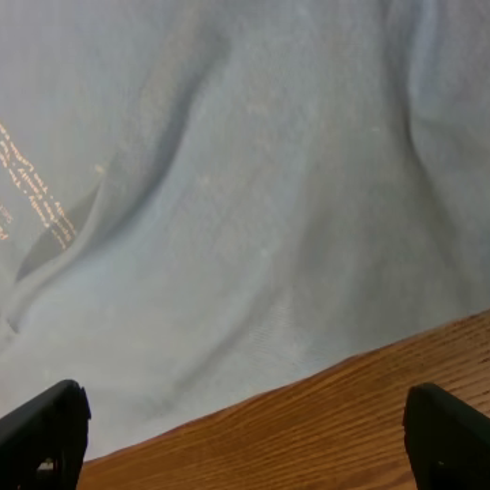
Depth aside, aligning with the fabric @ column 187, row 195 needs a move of 3 cm left and 1 cm up.
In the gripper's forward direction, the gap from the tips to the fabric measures 12 cm.
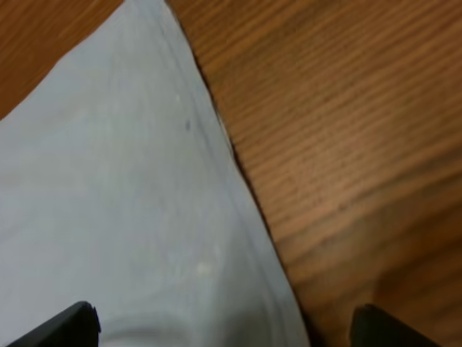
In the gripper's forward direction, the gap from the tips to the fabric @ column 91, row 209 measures 11 cm.
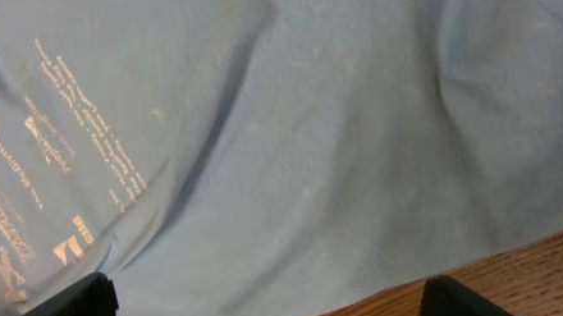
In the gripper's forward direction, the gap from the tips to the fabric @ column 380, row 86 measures 8 cm.
